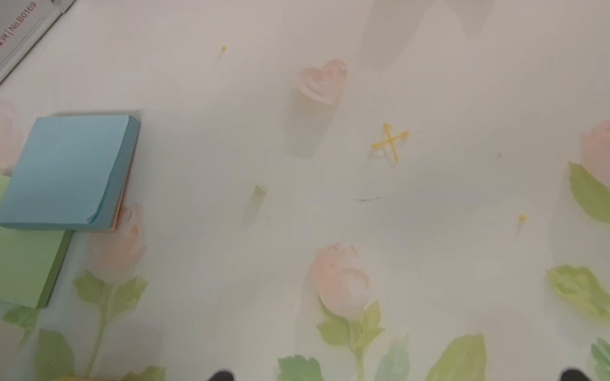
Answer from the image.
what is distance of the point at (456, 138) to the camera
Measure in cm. It's about 25.2 cm away.
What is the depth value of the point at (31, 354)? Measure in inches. Maybe 12.7 in.
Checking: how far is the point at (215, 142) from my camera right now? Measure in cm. Depth: 31.3 cm.
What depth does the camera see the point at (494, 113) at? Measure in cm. That's 24.7 cm.
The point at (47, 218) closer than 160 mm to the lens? no
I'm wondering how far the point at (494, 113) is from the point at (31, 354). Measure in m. Around 0.347 m, point to point.
